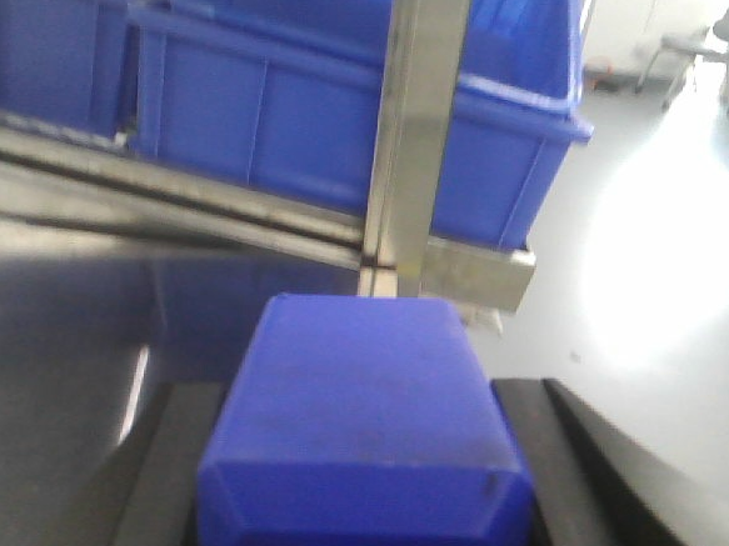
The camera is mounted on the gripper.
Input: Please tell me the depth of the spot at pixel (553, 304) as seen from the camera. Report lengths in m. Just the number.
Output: 2.023
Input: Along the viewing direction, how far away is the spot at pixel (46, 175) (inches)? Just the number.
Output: 24.2
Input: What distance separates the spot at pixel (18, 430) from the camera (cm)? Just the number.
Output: 39.7
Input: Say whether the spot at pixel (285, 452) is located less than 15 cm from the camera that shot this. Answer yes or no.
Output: Yes
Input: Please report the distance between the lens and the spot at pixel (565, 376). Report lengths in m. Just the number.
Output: 1.719
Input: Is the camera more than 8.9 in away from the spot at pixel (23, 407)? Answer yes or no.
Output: Yes
